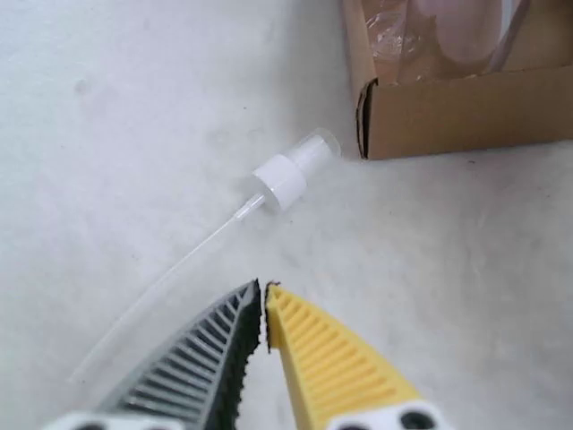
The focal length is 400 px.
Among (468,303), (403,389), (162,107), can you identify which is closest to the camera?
(403,389)

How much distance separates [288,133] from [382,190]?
0.059m

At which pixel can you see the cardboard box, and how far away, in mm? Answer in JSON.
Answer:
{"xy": [457, 112], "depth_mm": 174}

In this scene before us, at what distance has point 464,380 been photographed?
0.507 feet

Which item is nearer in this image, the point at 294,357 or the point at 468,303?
the point at 294,357

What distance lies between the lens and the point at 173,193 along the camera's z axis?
0.673ft

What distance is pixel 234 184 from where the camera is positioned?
0.670ft

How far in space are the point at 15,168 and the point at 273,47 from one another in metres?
0.162

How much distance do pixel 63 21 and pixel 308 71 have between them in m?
0.179

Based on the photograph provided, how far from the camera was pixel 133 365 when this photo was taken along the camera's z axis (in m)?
0.170

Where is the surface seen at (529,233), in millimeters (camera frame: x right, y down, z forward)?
(106, 8, 177)

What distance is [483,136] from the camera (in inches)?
7.44

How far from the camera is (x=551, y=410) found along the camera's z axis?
147 mm

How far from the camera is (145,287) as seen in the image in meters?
0.184

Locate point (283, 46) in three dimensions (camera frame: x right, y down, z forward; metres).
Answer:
(-0.003, -0.102, 0.245)

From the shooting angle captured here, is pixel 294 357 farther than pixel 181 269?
No

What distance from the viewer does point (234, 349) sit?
101mm

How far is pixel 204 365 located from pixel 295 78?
18.0cm
